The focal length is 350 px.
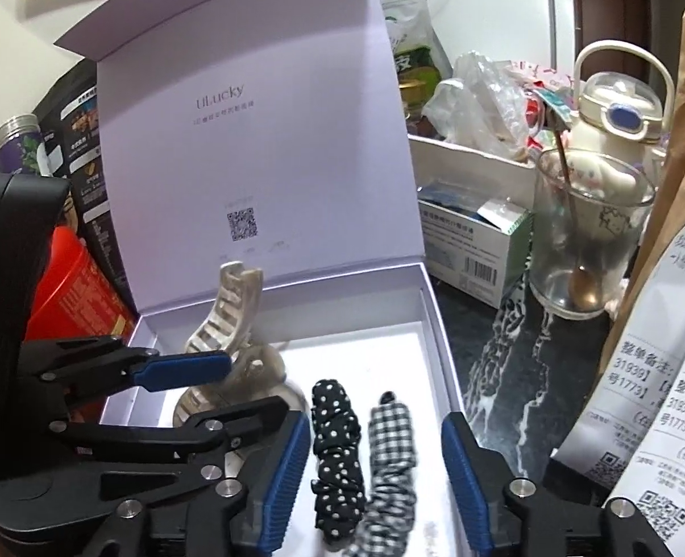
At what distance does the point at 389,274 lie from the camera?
224 mm

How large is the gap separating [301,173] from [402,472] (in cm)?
17.8

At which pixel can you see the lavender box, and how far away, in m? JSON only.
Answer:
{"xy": [439, 337], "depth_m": 0.179}

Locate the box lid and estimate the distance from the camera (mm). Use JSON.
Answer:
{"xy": [246, 127], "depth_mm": 205}

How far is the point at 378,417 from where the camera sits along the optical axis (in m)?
0.173

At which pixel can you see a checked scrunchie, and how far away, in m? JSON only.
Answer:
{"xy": [385, 485], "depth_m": 0.142}

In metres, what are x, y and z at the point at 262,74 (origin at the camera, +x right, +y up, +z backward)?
(-0.053, 0.133, -0.195)

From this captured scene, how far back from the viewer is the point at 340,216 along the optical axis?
21.5 centimetres

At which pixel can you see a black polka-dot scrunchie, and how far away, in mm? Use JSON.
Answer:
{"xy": [337, 459], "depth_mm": 164}

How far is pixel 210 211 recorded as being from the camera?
8.72 inches

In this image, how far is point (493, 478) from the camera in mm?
71

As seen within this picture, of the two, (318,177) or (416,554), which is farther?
(318,177)

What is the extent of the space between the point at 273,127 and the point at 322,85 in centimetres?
4.0

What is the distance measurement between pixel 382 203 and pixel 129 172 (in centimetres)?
18.7

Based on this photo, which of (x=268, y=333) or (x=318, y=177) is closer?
(x=318, y=177)

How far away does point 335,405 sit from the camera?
7.57 inches

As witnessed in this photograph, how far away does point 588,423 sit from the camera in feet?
0.381

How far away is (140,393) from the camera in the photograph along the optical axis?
0.224m

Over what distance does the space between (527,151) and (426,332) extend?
0.187 m

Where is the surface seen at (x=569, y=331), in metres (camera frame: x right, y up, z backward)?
(0.168, -0.035, -0.218)

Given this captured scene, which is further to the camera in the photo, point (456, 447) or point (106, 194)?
point (106, 194)
